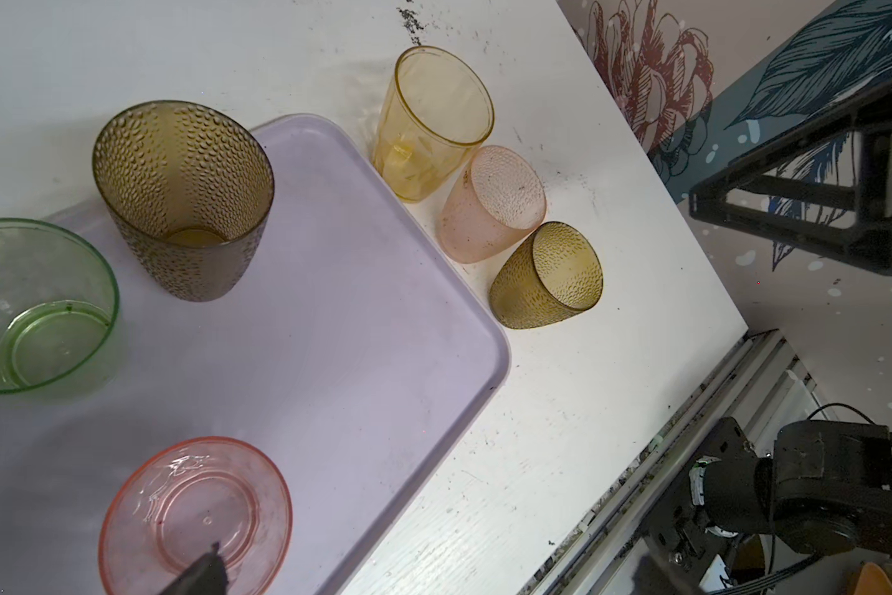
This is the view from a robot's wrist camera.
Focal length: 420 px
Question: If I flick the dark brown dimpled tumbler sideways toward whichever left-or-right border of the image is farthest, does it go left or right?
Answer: right

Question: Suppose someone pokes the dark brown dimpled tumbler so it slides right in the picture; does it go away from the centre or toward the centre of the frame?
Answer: toward the centre

